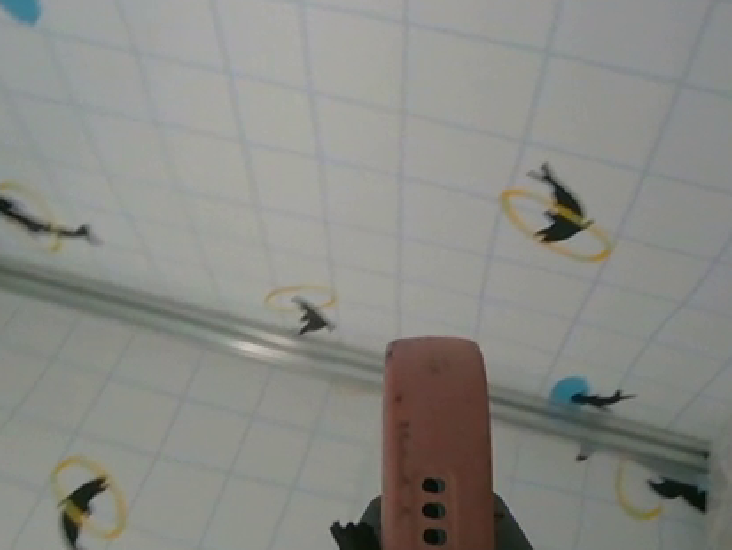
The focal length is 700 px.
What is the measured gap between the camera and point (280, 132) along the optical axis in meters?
0.581

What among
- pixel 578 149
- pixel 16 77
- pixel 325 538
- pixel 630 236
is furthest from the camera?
pixel 325 538

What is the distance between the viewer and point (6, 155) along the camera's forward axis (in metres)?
0.749

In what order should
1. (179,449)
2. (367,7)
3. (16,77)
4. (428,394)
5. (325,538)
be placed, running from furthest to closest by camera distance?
1. (179,449)
2. (325,538)
3. (16,77)
4. (367,7)
5. (428,394)

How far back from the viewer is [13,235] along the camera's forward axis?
897 mm

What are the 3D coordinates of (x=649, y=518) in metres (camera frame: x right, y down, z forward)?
(0.326, 0.281, 0.769)

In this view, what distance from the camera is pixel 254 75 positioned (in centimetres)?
53.8

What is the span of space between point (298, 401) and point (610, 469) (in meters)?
0.385

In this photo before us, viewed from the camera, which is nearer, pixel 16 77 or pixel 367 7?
pixel 367 7

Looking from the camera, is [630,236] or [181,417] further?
[181,417]

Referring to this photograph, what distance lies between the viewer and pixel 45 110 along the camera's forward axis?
662mm

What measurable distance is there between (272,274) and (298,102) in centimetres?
27.2

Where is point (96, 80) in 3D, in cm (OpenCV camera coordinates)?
(-22.6, -16.4, 60.4)

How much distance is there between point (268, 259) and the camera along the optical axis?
75.5 cm

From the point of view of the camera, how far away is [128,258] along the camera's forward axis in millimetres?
851

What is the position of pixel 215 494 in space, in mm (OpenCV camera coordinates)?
(-171, 250, 805)

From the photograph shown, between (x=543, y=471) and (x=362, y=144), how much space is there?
1.526ft

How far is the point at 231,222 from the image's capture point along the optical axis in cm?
71.8

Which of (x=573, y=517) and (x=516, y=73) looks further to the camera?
(x=573, y=517)

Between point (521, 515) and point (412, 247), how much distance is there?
1.153ft

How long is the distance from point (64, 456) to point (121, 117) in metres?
0.424

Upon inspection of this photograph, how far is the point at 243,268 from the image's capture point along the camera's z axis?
0.786 metres

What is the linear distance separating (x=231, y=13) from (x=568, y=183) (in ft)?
0.902
